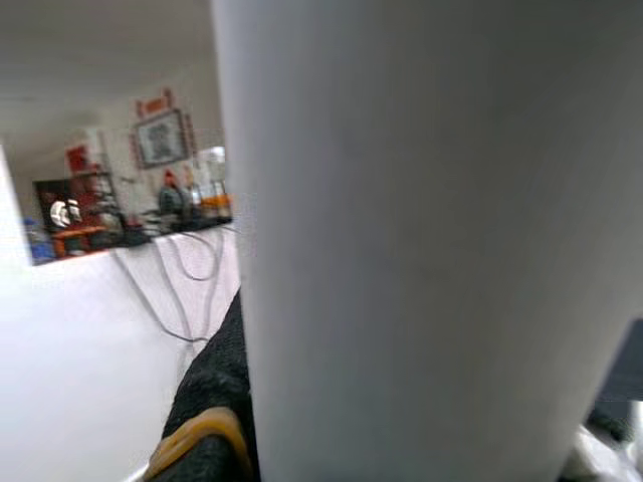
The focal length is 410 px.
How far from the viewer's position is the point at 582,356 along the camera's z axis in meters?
0.050

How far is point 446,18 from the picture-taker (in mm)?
38

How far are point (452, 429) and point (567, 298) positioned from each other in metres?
0.021

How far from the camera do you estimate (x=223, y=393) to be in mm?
67

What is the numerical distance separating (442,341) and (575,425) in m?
0.027

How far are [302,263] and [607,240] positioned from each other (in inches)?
1.31

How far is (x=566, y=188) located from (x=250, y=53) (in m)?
0.036

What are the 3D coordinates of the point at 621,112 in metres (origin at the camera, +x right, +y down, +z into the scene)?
(0.029, -0.012, 0.039)

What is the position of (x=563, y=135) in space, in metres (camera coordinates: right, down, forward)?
(0.024, -0.010, 0.040)

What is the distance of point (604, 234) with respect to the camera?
0.043 meters

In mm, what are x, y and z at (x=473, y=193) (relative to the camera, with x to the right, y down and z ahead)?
(16, -5, 42)

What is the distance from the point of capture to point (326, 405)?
0.173ft

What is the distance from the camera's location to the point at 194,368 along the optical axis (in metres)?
0.075

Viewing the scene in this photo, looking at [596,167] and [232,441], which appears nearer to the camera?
[596,167]

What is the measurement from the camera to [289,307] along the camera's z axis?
0.051 m

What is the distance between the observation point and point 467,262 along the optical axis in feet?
0.144

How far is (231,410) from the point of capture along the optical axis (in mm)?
65

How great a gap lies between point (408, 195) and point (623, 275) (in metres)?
0.027
